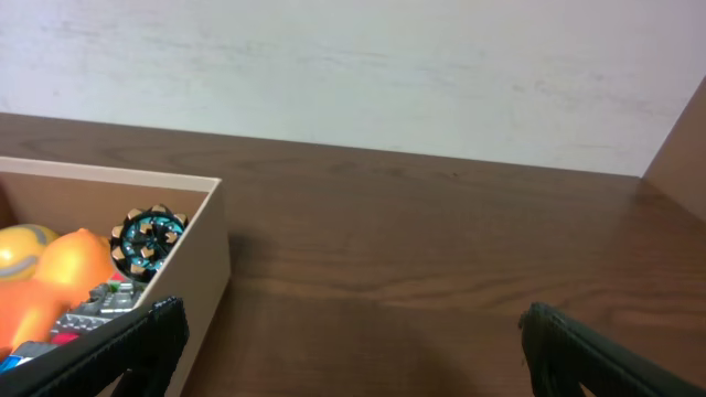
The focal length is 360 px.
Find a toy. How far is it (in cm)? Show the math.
Pixel: (148, 233)
Edges: (121, 271), (164, 206)
Span in the image = sqrt((164 - 121)^2 + (271 - 206)^2) = 78 px
Physical span: about 4.8 cm
Depth = focal length * physical span / span in the image = 360 * 4.8 / 78 = 22.2 cm
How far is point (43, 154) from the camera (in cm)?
48.7
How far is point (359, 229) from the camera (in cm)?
40.9
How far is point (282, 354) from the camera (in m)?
0.27
